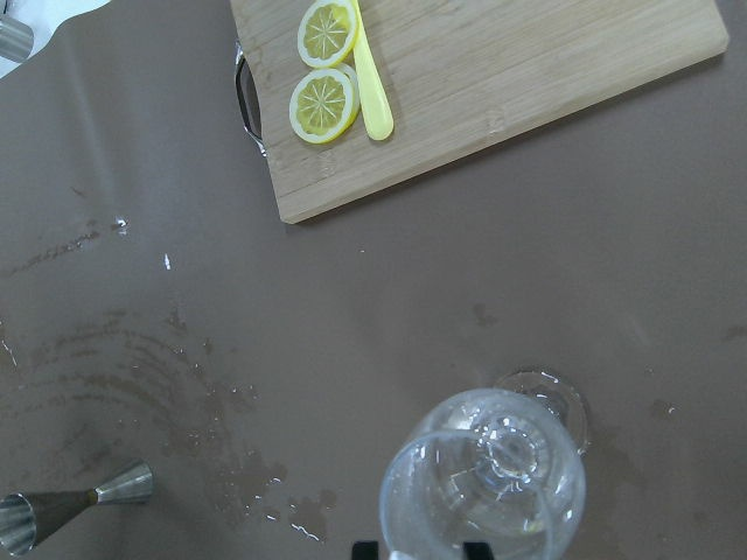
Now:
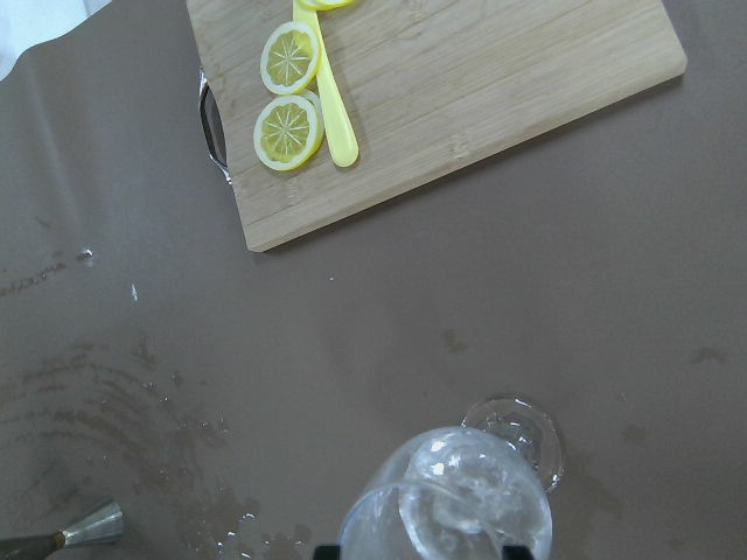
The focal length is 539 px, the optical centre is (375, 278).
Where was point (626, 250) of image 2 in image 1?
[659, 227]
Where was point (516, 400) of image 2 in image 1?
[543, 374]
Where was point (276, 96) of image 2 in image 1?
[312, 69]
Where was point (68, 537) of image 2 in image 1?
[100, 494]
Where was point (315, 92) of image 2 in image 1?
[352, 66]
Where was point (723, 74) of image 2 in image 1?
out of view
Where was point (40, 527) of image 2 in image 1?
[72, 486]
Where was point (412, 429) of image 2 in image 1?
[439, 400]
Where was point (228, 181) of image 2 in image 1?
[262, 153]
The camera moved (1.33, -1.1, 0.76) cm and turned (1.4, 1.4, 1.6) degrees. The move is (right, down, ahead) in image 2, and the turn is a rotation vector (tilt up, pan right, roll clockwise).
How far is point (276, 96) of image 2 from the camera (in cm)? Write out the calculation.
In image 1: (312, 69)
Lens distortion: small
Corrected for the turn = (312, 69) rotated by (-1.4, -1.4, -1.6) degrees = (294, 85)
Parallax in x = 294 - 276 = 18 px
Pixels from centre = 294 - 375 = -81 px
Depth = (focal length × move right - pixels from centre × move ahead) / parallax = (539 × 1.33 - (-81) × 0.76) / 18 = (716.87 - (-61.56)) / 18 = 778.43 / 18 = 43.2 cm
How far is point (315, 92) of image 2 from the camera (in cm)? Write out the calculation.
In image 1: (352, 66)
Lens distortion: small
Corrected for the turn = (352, 66) rotated by (-1.4, -1.4, -1.6) degrees = (333, 82)
Parallax in x = 333 - 315 = 18 px
Pixels from centre = 333 - 375 = -42 px
Depth = (focal length × move right - pixels from centre × move ahead) / parallax = (539 × 1.33 - (-42) × 0.76) / 18 = (716.87 - (-31.92)) / 18 = 748.79 / 18 = 41.6 cm
